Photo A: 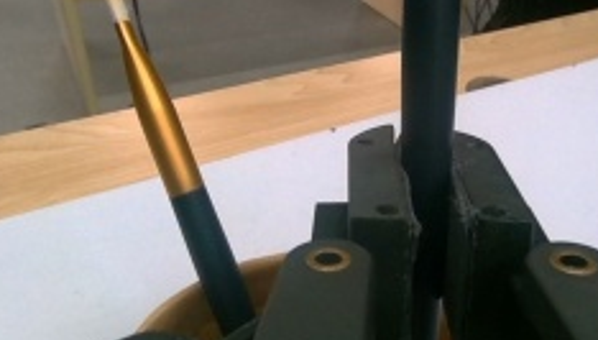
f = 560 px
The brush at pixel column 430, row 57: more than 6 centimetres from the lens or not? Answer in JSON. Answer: {"estimate": true}
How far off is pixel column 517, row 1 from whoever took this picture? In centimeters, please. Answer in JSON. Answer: {"estimate_cm": 135}
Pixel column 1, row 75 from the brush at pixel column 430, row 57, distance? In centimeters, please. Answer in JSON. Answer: {"estimate_cm": 196}
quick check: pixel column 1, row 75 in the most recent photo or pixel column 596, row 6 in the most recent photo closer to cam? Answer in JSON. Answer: {"estimate": "pixel column 596, row 6 in the most recent photo"}
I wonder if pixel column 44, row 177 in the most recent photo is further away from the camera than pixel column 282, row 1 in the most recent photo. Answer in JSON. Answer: {"estimate": false}
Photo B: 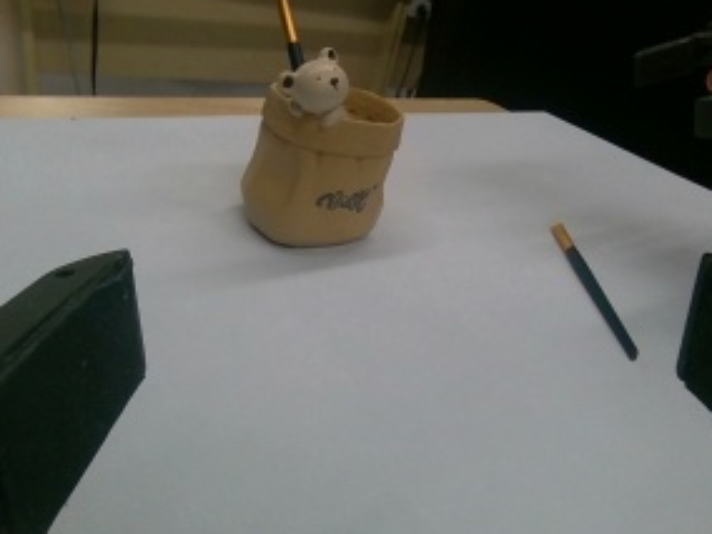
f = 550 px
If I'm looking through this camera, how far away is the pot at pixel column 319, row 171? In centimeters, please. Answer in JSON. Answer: {"estimate_cm": 28}
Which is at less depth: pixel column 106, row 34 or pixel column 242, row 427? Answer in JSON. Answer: {"estimate": "pixel column 242, row 427"}
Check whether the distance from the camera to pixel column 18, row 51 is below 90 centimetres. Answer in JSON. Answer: {"estimate": false}
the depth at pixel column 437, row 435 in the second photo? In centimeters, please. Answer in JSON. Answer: {"estimate_cm": 22}
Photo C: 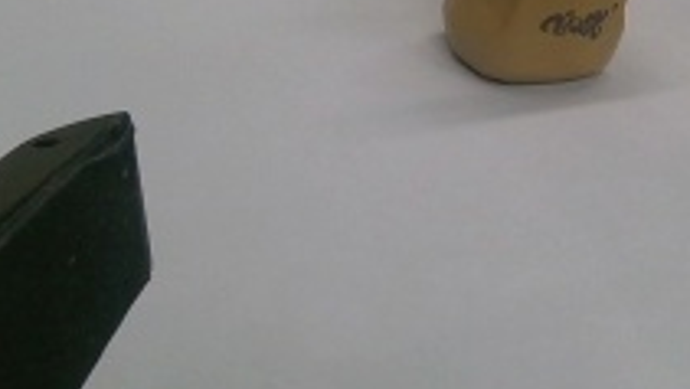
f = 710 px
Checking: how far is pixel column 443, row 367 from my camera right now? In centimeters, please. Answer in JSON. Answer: {"estimate_cm": 19}
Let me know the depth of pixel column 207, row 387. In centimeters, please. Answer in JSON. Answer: {"estimate_cm": 18}
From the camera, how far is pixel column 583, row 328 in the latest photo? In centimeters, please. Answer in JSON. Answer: {"estimate_cm": 21}
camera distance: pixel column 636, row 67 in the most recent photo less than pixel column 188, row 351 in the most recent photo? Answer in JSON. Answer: {"estimate": false}
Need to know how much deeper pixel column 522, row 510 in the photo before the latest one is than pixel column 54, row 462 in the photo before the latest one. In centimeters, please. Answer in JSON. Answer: {"estimate_cm": 13}
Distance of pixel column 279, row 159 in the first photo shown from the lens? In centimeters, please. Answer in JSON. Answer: {"estimate_cm": 28}
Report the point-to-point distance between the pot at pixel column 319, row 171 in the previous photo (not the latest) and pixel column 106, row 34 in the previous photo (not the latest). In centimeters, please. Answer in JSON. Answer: {"estimate_cm": 143}
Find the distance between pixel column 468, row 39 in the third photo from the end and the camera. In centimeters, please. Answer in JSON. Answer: {"estimate_cm": 45}
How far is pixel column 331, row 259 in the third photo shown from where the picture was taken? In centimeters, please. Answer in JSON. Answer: {"estimate_cm": 22}
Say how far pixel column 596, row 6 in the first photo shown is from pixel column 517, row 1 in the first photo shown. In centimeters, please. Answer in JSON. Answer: {"estimate_cm": 20}
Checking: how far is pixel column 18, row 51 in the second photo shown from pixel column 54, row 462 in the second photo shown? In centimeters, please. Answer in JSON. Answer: {"estimate_cm": 172}
